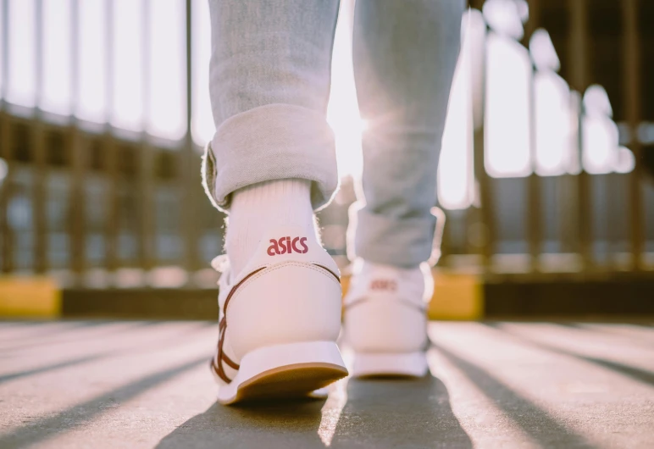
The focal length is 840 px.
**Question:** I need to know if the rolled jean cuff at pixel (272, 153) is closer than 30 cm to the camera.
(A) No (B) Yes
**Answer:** (A) No

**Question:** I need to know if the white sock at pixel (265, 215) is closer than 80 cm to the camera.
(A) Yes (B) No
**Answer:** (A) Yes

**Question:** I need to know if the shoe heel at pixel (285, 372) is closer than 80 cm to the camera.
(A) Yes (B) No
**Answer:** (A) Yes

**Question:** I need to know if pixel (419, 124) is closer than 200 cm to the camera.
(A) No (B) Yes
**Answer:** (B) Yes

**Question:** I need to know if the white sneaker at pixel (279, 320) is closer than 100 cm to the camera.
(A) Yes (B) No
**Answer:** (A) Yes

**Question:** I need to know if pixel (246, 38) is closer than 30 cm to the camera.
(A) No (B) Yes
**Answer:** (A) No

